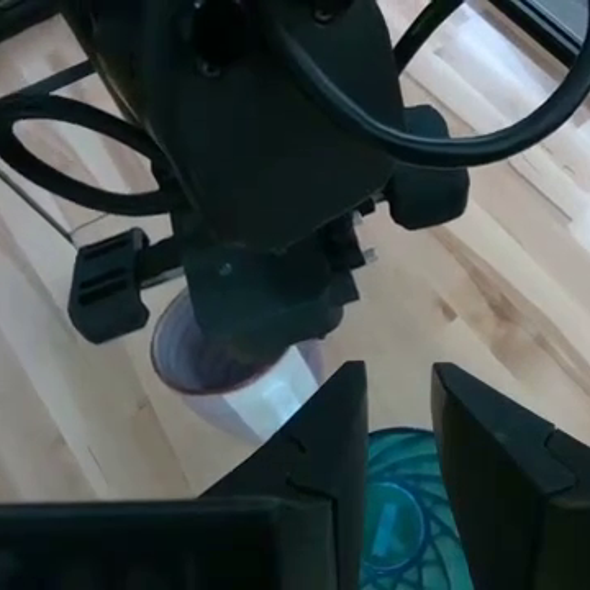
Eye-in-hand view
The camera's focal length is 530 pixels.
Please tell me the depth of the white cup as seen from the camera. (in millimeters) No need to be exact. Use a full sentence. Relative to the camera, the white cup sits at a depth of 280 millimeters.
